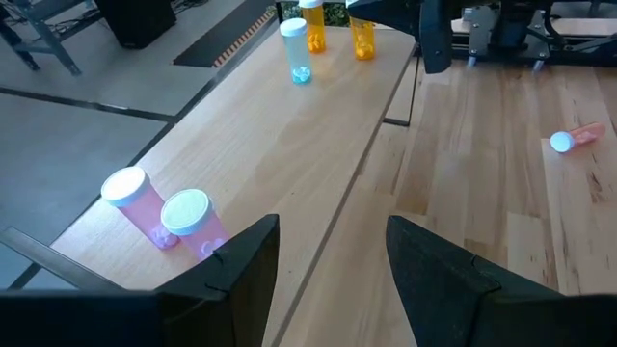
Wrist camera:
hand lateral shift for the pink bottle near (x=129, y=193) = left by 0.115m
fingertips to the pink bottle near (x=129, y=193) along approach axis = 0.069m
